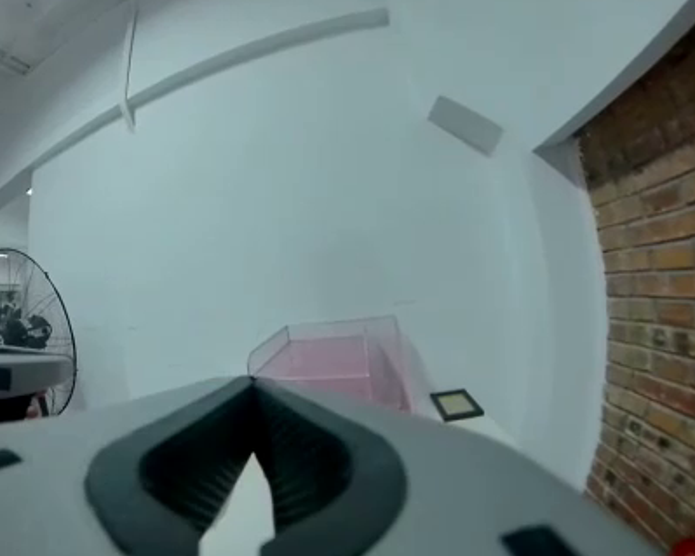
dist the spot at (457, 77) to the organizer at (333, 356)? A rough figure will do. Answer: roughly 880 millimetres
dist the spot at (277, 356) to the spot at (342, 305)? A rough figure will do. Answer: roughly 259 millimetres
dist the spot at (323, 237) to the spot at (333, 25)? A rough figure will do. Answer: roughly 839 millimetres
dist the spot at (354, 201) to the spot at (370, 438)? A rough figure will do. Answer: roughly 791 millimetres
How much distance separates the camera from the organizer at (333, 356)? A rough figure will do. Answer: roughly 762 millimetres
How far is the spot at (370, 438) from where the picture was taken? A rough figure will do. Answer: roughly 70 millimetres
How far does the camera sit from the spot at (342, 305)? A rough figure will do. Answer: roughly 814 millimetres
